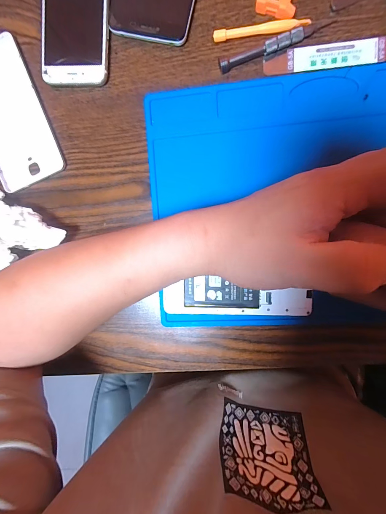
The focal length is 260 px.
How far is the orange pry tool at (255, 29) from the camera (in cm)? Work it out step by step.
Edges: (212, 37), (311, 22)
Physical span across the view ≈ 8.9 cm
Apparent span = √((311 - 212)² + (37 - 22)²) = 100 px
Depth = focal length · physical span / apparent span = 260 · 8.9 / 100 = 23.1 cm
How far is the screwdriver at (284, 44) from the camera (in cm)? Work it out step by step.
Edges: (219, 68), (336, 20)
Physical span across the view ≈ 11.1 cm
Apparent span = √((336 - 219)² + (68 - 20)²) = 126 px
Depth = focal length · physical span / apparent span = 260 · 11.1 / 126 = 22.9 cm
